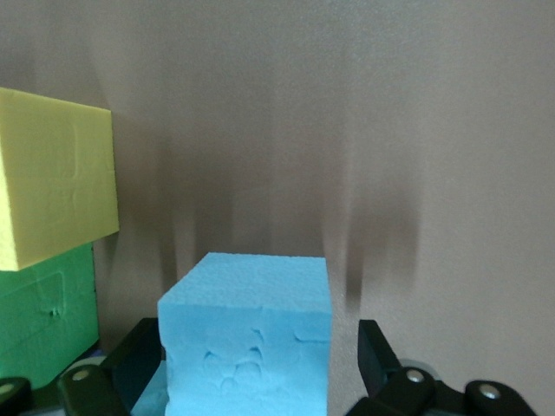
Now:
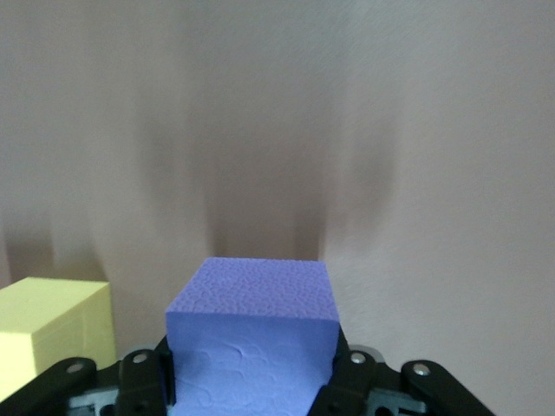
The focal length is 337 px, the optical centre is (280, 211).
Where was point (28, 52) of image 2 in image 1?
out of view
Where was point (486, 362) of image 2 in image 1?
out of view
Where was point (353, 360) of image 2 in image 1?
on the gripper
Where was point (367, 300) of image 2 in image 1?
[466, 112]
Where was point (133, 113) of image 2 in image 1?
out of view
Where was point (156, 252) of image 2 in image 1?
[177, 59]
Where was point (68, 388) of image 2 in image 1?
on the gripper
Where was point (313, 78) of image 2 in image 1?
out of view
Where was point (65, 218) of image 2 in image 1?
[52, 17]
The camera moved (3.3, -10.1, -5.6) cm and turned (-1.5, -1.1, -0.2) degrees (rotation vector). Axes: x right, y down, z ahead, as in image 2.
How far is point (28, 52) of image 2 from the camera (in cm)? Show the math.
Match in image 1: out of view, so can't triangulate
Depth ≈ 19.5 cm
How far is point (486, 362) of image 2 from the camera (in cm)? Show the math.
Match in image 1: out of view, so can't triangulate
Depth ≈ 20.0 cm
